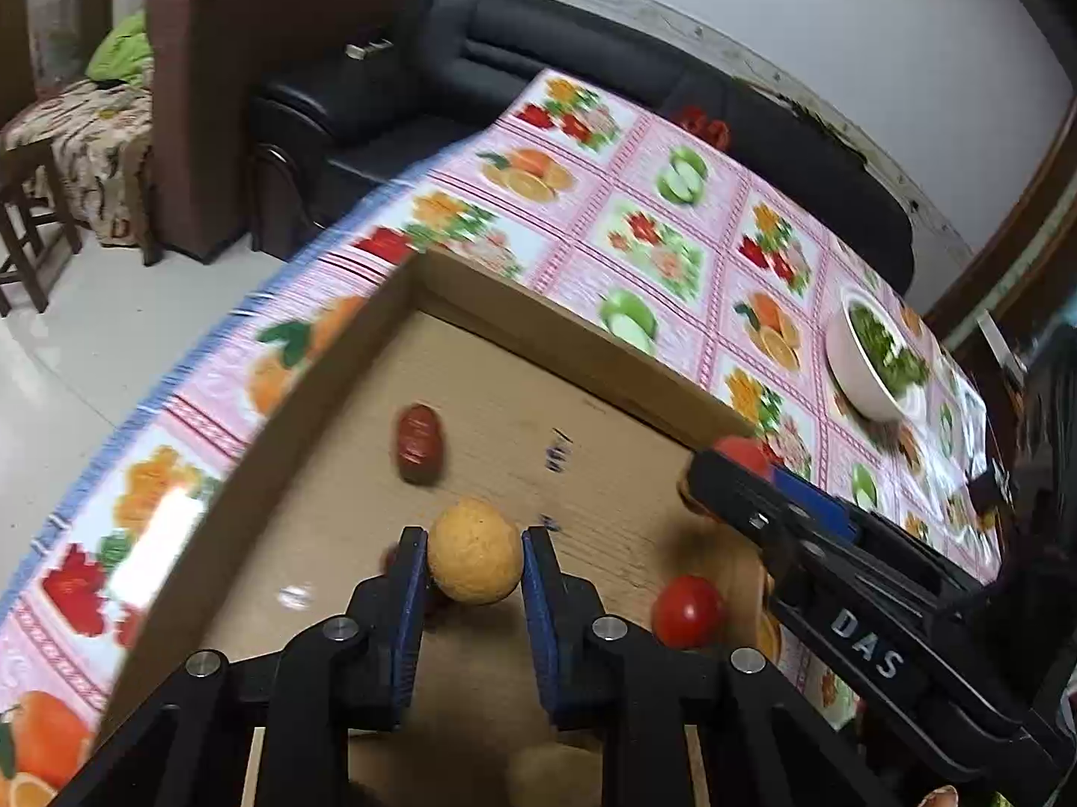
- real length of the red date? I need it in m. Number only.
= 0.034
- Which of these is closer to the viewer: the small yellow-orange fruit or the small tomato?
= small yellow-orange fruit
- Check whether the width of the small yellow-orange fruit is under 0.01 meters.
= no
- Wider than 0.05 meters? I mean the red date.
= no
